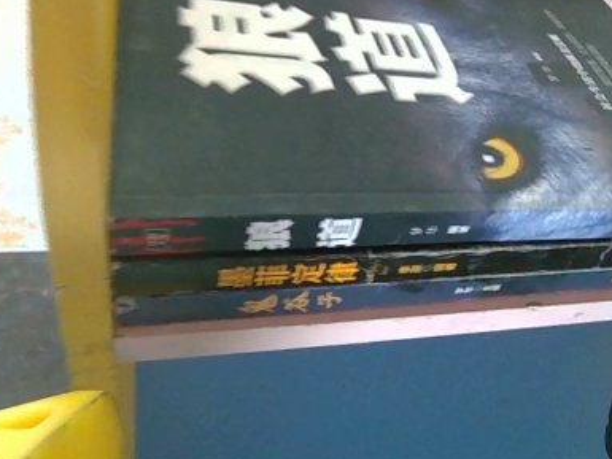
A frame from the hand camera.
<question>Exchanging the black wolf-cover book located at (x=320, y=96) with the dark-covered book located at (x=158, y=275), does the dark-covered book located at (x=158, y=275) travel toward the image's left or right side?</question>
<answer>right</answer>
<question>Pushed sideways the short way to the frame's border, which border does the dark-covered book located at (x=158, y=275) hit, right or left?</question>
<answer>left</answer>
